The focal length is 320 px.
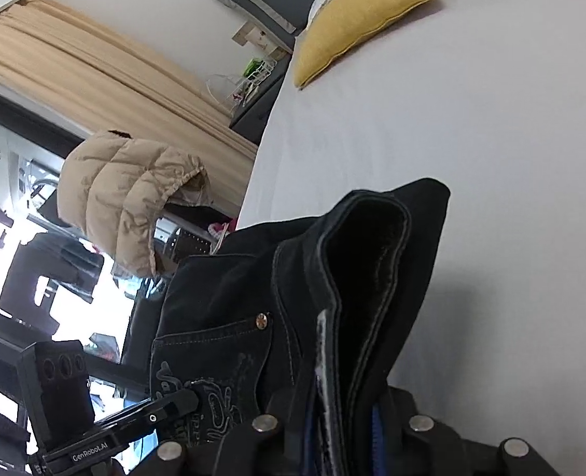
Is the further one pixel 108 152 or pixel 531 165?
pixel 108 152

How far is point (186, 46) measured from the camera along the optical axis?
181.6 cm

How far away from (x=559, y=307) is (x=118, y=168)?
149.0 cm

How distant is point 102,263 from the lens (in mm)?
2380

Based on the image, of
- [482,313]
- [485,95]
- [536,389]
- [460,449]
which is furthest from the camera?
[485,95]

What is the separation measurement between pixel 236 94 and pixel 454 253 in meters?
2.02

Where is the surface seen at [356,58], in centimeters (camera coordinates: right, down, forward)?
(14.4, -47.1, 72.3)

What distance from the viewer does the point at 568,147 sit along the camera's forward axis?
0.732 feet

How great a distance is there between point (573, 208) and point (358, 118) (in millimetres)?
424

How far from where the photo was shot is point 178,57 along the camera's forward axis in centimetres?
187.9

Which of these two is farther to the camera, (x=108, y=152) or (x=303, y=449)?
(x=108, y=152)

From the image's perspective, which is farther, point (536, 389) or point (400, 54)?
point (400, 54)

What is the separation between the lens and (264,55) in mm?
1817

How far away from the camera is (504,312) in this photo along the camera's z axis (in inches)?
8.53

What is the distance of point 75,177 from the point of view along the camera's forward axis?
115.6cm

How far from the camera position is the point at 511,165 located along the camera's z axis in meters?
0.27

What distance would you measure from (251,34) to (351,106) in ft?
5.10

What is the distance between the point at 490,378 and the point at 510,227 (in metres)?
0.14

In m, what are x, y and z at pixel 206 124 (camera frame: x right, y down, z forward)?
(-0.548, -0.709, 1.846)

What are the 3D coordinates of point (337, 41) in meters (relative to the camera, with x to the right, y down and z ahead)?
(0.093, -0.515, 0.711)

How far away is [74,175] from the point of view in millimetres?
1157

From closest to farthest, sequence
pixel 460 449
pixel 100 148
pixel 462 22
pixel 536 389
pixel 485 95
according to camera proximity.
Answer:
1. pixel 460 449
2. pixel 536 389
3. pixel 485 95
4. pixel 462 22
5. pixel 100 148

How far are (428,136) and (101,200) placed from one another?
126.1 centimetres
